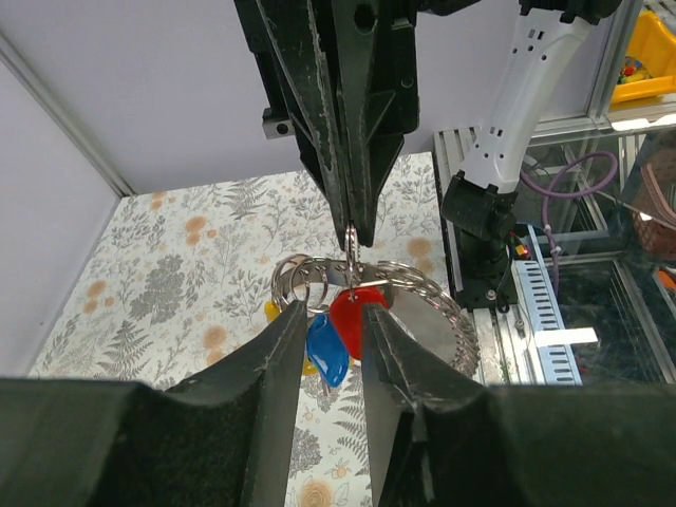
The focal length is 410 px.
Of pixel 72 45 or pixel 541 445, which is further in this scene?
pixel 72 45

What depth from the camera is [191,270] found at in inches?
29.49

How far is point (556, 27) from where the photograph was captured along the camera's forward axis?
0.413m

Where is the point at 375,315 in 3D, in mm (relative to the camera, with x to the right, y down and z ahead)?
(10, 17, 124)

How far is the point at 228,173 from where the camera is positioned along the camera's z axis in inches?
36.87

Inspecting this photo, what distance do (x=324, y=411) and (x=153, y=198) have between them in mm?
647

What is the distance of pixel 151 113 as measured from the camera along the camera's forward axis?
824 mm

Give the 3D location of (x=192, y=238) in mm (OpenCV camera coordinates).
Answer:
(-291, -41, 805)

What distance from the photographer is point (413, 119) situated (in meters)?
0.198

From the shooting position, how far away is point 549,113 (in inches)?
30.57

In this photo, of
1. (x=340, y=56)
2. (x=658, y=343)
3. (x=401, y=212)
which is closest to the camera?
(x=340, y=56)

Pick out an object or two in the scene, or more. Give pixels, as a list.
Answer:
- keyring [307, 271]
- red key [356, 317]

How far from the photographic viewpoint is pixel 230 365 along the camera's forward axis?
0.086m

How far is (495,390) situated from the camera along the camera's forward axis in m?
0.034

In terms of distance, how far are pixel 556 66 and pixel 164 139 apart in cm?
75.0

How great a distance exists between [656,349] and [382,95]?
0.562 metres

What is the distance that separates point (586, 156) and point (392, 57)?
2.192 feet

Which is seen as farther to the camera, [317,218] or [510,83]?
[317,218]
